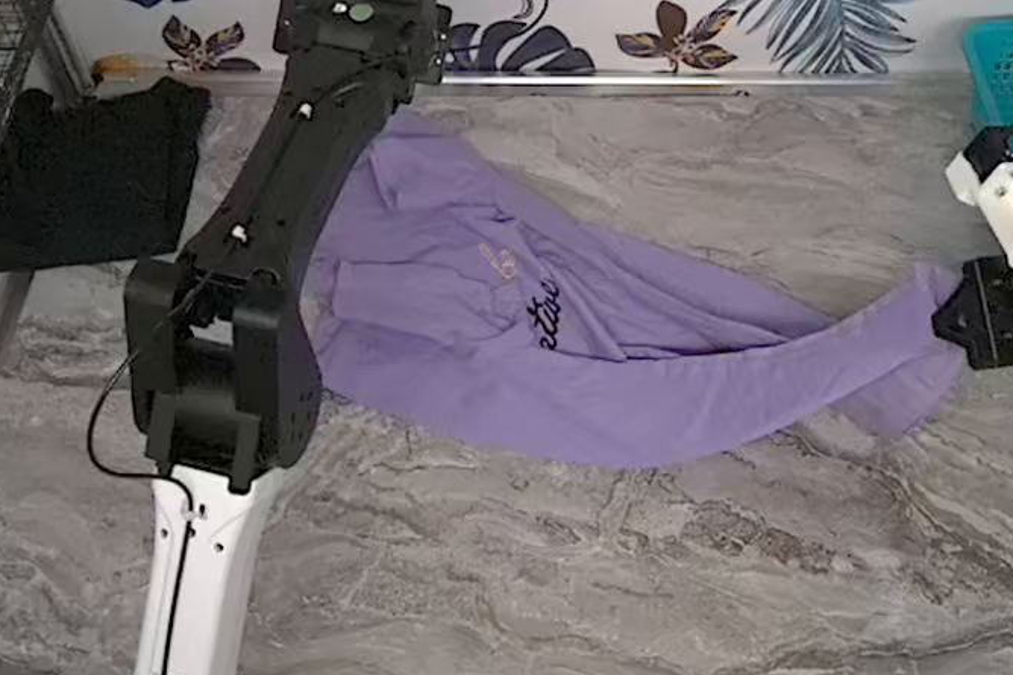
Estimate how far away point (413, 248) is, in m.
1.104
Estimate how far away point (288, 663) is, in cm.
86.1
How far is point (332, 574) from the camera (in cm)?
90.1
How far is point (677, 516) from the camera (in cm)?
93.1
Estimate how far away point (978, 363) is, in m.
0.684
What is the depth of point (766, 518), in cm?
93.1
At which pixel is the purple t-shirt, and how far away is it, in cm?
(481, 302), 105.1 cm
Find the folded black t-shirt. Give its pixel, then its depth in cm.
(122, 156), 113.9 cm
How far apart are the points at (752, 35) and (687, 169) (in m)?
0.177
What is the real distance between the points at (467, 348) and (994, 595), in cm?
47.7
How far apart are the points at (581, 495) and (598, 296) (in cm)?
19.5
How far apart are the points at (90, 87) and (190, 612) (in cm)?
77.9
